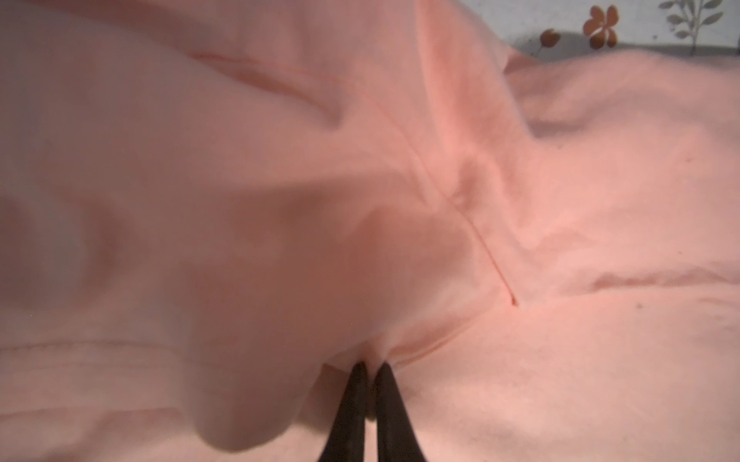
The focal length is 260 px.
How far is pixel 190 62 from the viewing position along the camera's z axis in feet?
0.26

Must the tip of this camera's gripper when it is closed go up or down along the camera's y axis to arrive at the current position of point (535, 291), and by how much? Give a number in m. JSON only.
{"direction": "up", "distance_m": 0.030}

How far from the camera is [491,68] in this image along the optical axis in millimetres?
74

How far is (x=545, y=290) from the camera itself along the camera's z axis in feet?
0.32

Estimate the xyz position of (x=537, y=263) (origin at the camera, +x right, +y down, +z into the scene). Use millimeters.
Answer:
(59, 11, 92)

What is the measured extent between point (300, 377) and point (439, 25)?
11.4 centimetres

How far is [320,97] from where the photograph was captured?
83 millimetres

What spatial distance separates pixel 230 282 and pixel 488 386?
10.3 cm

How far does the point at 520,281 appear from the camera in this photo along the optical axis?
9.4 cm

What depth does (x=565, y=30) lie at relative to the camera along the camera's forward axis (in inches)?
4.03

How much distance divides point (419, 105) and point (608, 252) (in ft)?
0.27

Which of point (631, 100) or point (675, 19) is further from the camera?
point (675, 19)

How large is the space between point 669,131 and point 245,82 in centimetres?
13.2

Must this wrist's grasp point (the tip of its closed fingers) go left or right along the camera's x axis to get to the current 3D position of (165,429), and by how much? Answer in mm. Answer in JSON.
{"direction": "left", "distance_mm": 72}

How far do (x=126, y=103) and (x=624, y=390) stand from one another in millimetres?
202

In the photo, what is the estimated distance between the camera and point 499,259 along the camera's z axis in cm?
9.2

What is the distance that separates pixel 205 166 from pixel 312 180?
3.4 centimetres

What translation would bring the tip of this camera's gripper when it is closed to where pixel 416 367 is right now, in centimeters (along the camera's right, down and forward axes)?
(1.9, -0.2, 0.6)

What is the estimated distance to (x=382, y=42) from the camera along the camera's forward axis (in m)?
0.07

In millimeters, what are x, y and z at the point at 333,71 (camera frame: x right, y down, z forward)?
(-11, -46, 79)

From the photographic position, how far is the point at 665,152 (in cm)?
7.9

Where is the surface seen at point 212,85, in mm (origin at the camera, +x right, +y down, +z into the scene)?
(-48, -42, 80)

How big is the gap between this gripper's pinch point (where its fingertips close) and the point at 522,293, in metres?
0.06

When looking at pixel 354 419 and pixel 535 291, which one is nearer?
pixel 354 419
